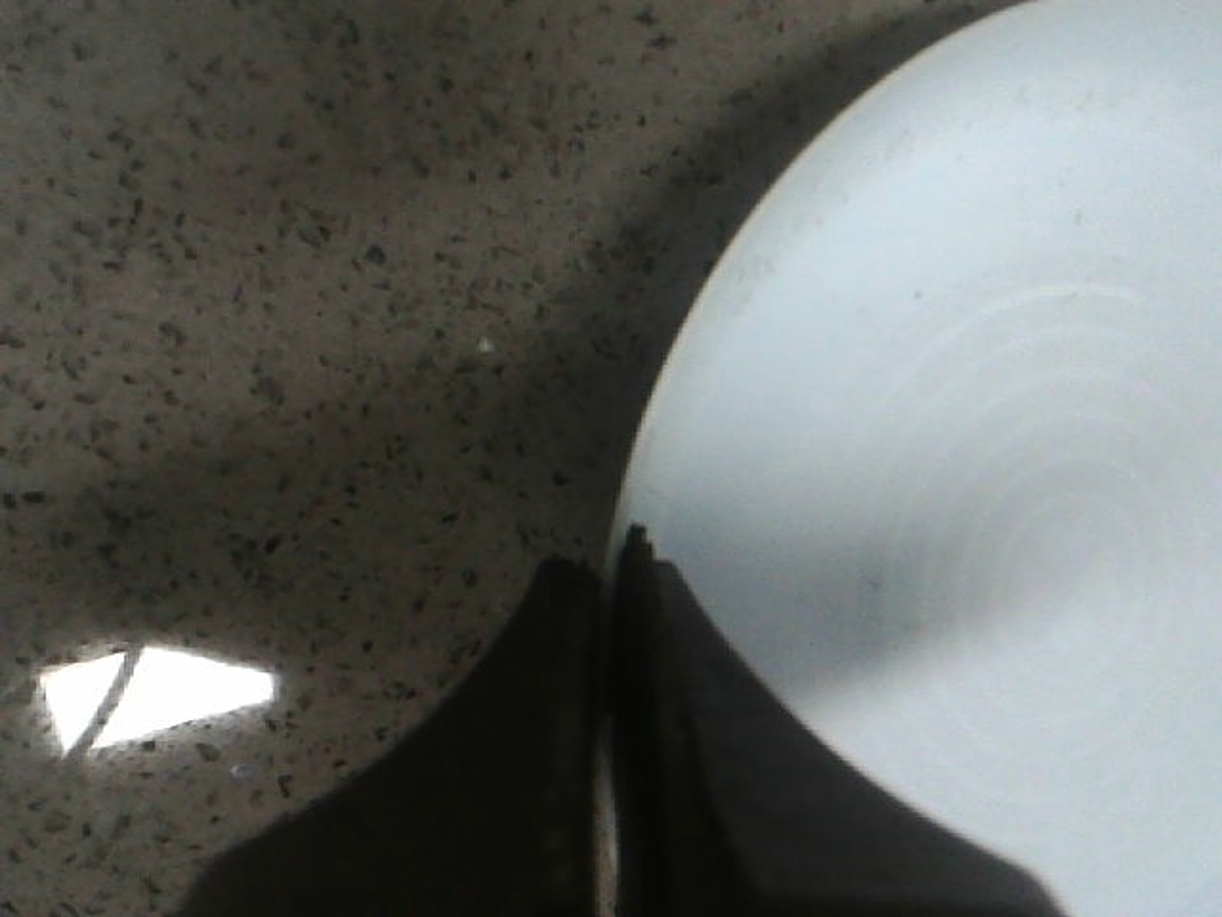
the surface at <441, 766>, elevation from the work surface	77mm
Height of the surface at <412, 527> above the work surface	0mm
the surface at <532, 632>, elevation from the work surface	51mm
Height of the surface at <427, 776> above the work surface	79mm
